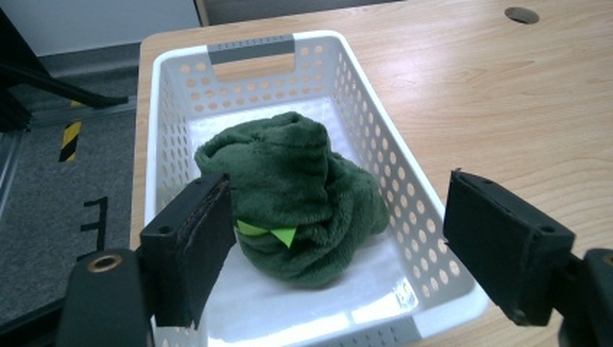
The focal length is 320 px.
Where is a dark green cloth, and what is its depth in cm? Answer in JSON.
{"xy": [301, 188], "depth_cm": 18.3}
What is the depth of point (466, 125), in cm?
33.4
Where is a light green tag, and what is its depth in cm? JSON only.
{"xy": [284, 234], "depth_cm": 18.5}
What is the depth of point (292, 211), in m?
0.184
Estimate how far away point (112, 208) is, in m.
0.943
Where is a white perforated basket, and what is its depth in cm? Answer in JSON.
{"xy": [405, 292], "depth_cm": 22.9}
